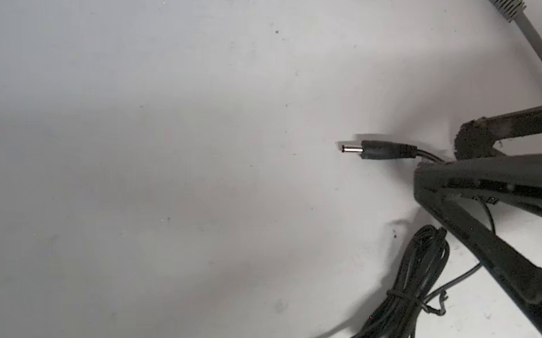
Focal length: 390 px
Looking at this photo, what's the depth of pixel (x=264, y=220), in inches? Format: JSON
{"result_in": 6.7}
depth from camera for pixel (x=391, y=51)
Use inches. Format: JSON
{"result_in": 7.9}
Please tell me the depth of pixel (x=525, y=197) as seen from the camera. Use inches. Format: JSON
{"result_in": 4.3}
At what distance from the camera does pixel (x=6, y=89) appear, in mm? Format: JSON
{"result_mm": 173}
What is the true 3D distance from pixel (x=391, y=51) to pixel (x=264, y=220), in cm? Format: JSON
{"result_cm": 10.5}
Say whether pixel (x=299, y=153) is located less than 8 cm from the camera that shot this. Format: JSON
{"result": false}
